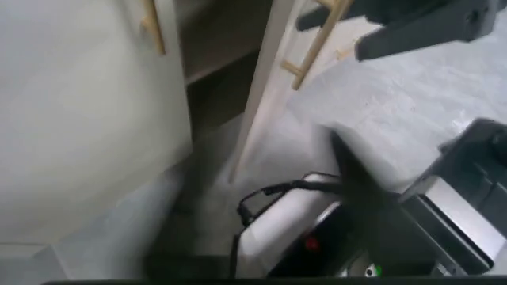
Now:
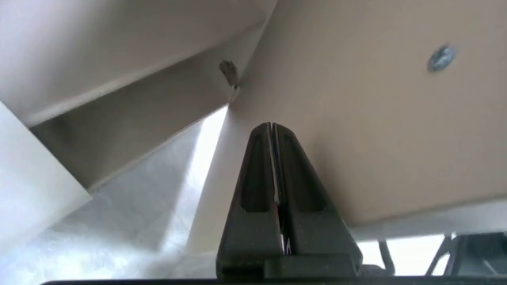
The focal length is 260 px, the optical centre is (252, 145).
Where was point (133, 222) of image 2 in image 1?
[226, 176]
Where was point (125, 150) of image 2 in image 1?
[225, 120]
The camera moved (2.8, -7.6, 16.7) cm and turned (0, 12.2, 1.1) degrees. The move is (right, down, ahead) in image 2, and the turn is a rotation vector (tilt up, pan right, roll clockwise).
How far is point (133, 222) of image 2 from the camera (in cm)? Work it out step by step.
In image 1: (226, 176)
Lens distortion: small
Without the rotation = (226, 176) rotated by (0, -12.2, -1.1) degrees = (169, 178)
Parallax in y = 178 - 222 = -44 px
Pixels from centre = 178 - 145 = 33 px
Depth = (focal length * move down - pixels from centre * move ahead) / parallax = (260 * (-7.6) - 33 * 16.7) / (-44) = (-1976 - 551.1) / (-44) = -2527.1 / (-44) = 57.4 cm
